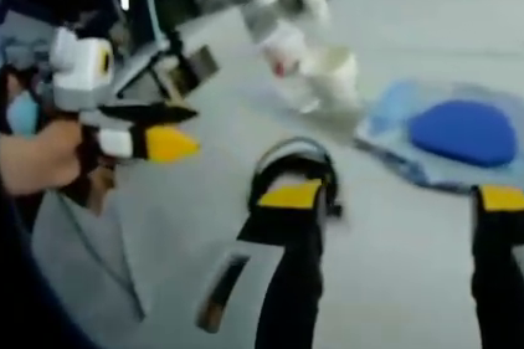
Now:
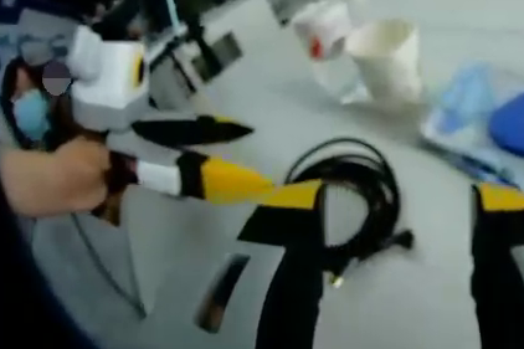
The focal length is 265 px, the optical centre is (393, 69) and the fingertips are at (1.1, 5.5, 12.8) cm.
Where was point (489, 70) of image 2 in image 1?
[415, 85]
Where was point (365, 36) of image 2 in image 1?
[315, 59]
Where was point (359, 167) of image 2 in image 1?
[309, 161]
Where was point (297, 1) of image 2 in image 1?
[264, 28]
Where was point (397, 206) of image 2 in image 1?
[335, 188]
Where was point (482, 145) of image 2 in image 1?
[402, 145]
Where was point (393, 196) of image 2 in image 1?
[332, 181]
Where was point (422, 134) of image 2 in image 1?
[356, 136]
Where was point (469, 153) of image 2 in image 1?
[391, 150]
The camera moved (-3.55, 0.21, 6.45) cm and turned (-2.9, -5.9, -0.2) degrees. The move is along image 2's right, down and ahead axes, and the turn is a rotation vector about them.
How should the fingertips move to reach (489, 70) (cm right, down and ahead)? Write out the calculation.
Same point in image 1: (415, 85)
Lens distortion: too large to triangulate
Depth by eye ≈ 25.1 cm
Right of the camera ≈ 9.6 cm
Down from the camera ≈ 0.1 cm
Offset = (right, down, depth) − fingertips = (9.6, 0.1, 25.1) − (1.1, 5.5, 12.8) = (8.5, -5.4, 12.3) cm
Between the fingers? no
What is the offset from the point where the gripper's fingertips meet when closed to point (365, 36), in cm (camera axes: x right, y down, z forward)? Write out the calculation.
Same point in image 1: (315, 59)
Lens distortion: too large to triangulate
Depth by eye ≈ 26.6 cm
Right of the camera = (x − centre x) × depth / focal length = (365 − 393) × 26.6 / 265 = -2.8 cm
Down from the camera = (y − centre y) × depth / focal length = (36 − 69) × 26.6 / 265 = -3.3 cm
Offset = (right, down, depth) − fingertips = (-2.8, -3.3, 26.6) − (1.1, 5.5, 12.8) = (-3.9, -8.8, 13.8) cm
Between the fingers? no
